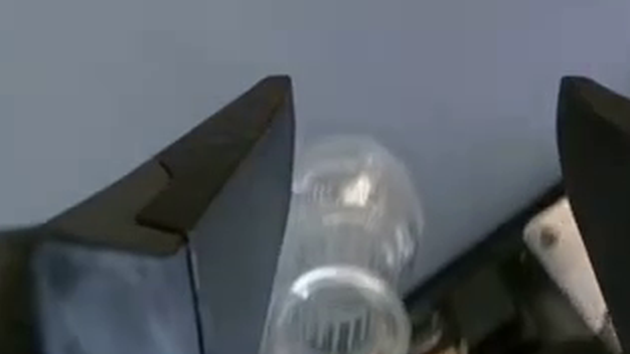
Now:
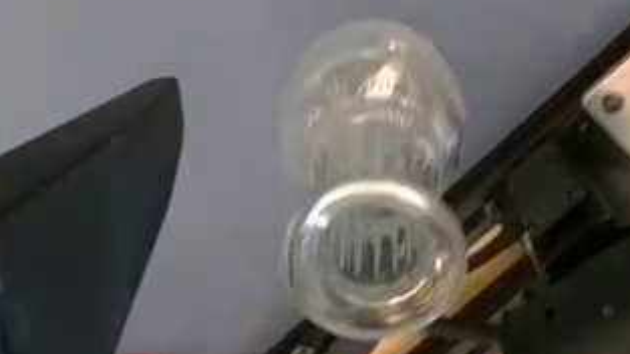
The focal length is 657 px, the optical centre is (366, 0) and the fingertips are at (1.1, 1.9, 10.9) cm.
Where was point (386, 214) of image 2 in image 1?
[348, 301]
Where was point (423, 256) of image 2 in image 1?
[374, 340]
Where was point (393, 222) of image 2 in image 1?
[352, 310]
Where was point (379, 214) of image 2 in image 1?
[342, 301]
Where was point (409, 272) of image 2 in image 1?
[360, 351]
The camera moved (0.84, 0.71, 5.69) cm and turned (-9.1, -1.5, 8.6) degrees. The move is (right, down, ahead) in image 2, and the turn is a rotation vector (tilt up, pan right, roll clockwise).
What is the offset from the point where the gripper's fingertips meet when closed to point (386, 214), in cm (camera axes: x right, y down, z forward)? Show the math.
In image 1: (348, 301)
Lens distortion: small
Without the rotation = (348, 301) rotated by (9.1, 1.5, -8.6) degrees = (401, 181)
Disparity in y = 181 - 214 = -33 px
Pixels from centre = 181 - 0 = 181 px
Depth = (focal length * move down - pixels from centre * move ahead) / disparity = (657 * 0.71 - 181 * 5.69) / (-33) = (466.47 - 1029.89) / (-33) = -563.42 / (-33) = 17.1 cm
Right of the camera = (x - centre x) * depth / focal length = (386 - 366) * 17.1 / 657 = 0.5 cm
Down from the camera = (y - centre y) * depth / focal length = (214 - 0) * 17.1 / 657 = 5.6 cm
Offset = (right, down, depth) - fingertips = (0.5, 5.6, 17.1) - (1.1, 1.9, 10.9) = (-0.6, 3.7, 6.2) cm
Between the fingers? no
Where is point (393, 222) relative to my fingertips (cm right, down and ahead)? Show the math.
In image 1: (352, 310)
Lens distortion: small
Without the rotation = (352, 310) rotated by (9.1, 1.5, -8.6) degrees = (406, 188)
Disparity in y = 188 - 222 = -34 px
Pixels from centre = 188 - 0 = 188 px
Depth = (focal length * move down - pixels from centre * move ahead) / disparity = (657 * 0.71 - 188 * 5.69) / (-34) = (466.47 - 1069.72) / (-34) = -603.25 / (-34) = 17.7 cm
Right of the camera = (x - centre x) * depth / focal length = (393 - 366) * 17.7 / 657 = 0.7 cm
Down from the camera = (y - centre y) * depth / focal length = (222 - 0) * 17.7 / 657 = 6.0 cm
Offset = (right, down, depth) - fingertips = (0.7, 6.0, 17.7) - (1.1, 1.9, 10.9) = (-0.4, 4.1, 6.8) cm
Between the fingers? no
